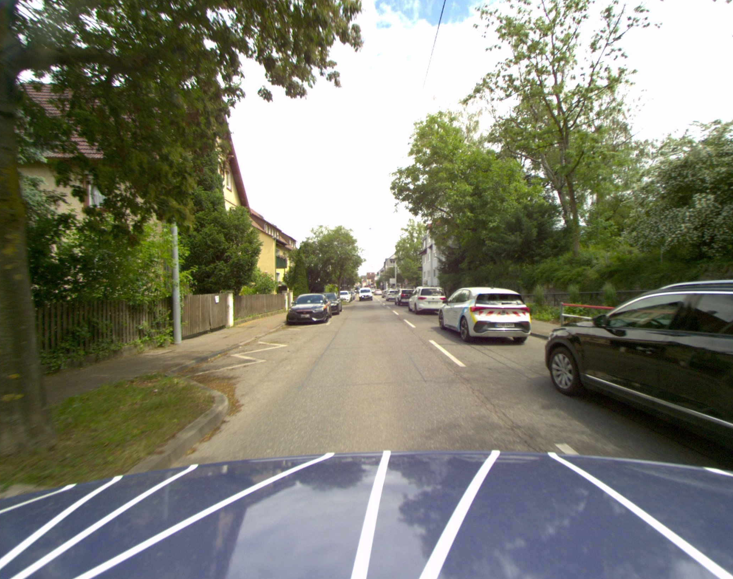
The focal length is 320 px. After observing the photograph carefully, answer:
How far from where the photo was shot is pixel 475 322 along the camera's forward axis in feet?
26.9

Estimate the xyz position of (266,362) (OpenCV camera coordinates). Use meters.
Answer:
(-2.32, 1.72, 7.77)

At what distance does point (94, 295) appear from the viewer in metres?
7.37

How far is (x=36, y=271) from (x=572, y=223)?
19.6 meters

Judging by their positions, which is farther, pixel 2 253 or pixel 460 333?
pixel 460 333

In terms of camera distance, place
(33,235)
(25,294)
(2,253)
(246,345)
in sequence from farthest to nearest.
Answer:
(246,345) > (33,235) > (25,294) > (2,253)

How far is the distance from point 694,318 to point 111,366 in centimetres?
997

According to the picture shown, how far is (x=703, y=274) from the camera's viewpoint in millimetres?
9192

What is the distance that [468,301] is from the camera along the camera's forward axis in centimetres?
900

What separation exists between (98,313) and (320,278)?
32.2 m

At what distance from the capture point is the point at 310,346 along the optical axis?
31.7 feet

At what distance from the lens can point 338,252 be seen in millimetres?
31032

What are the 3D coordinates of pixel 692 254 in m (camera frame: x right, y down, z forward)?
(11.08, -1.19, 10.19)

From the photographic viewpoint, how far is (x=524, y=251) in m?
19.1

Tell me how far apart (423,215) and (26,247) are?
2485 cm

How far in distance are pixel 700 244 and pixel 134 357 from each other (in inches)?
652

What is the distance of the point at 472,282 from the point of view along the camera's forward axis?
87.4ft

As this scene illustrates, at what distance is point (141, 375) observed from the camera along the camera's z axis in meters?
6.64

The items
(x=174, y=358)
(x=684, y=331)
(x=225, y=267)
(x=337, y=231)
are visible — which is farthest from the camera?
(x=337, y=231)

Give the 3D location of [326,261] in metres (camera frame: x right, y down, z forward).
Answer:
(-3.80, -2.81, 32.45)

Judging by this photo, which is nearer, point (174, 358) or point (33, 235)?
point (33, 235)

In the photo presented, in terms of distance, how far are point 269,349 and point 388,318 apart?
7692 millimetres

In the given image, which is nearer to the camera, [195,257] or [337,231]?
[195,257]
